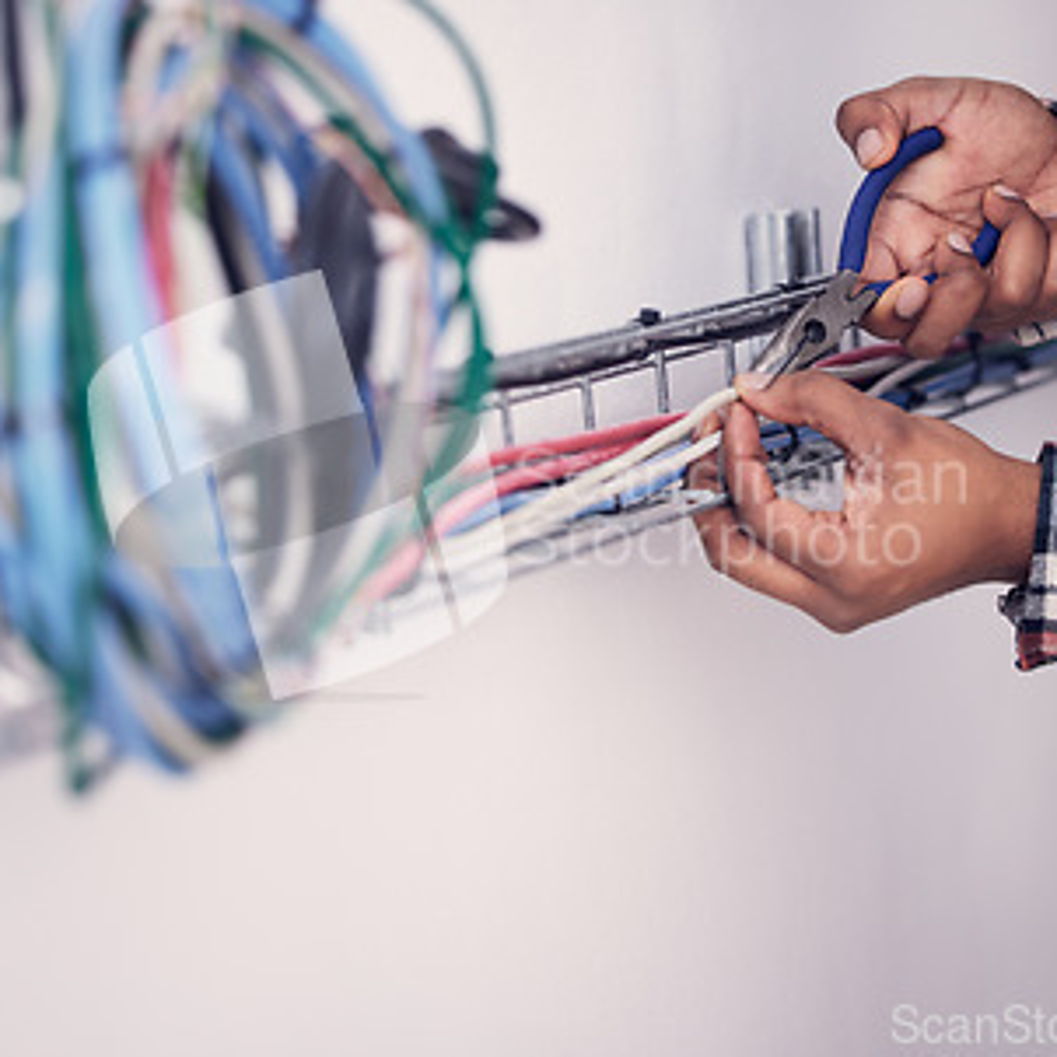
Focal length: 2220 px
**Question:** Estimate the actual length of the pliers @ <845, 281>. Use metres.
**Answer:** It's 0.143 m long.

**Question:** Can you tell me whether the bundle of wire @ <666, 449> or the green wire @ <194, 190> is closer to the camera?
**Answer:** It looks like the green wire is nearer.

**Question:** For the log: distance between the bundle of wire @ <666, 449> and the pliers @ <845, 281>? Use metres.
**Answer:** Roughly 0.119 m in a straight line.

